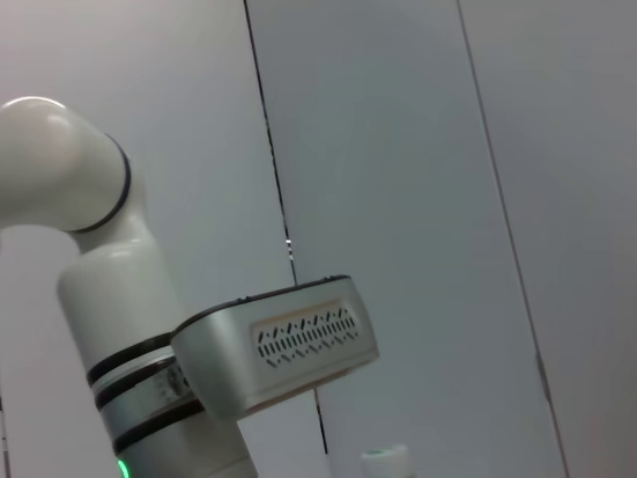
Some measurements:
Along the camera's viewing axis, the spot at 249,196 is 105.0 centimetres out.
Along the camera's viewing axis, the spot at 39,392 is 84.4 centimetres out.
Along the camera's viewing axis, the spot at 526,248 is 69.7 centimetres out.
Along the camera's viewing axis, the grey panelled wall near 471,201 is 75.6 centimetres out.
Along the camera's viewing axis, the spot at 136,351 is 39.3 centimetres out.
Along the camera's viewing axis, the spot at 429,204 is 81.0 centimetres out.
